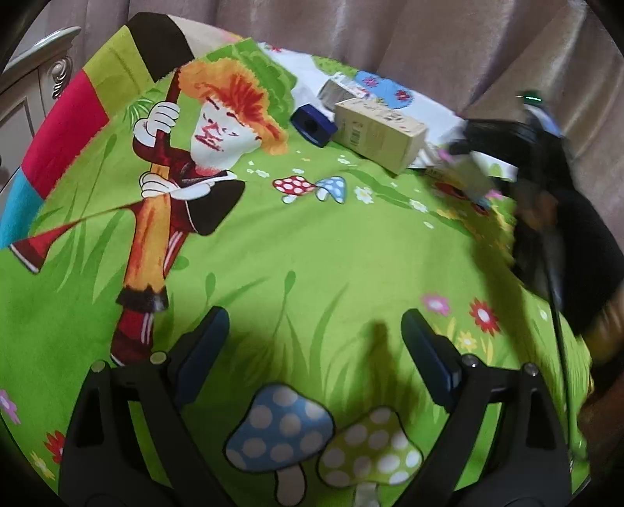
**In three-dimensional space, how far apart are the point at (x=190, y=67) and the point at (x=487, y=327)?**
0.311 m

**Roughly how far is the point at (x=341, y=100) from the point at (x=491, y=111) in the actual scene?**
0.284 m

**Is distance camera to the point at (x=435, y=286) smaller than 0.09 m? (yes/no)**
no

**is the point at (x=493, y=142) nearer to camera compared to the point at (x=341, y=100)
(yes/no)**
yes

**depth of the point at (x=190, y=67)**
0.129 m

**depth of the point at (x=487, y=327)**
0.148 m

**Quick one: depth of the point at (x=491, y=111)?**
0.289 m

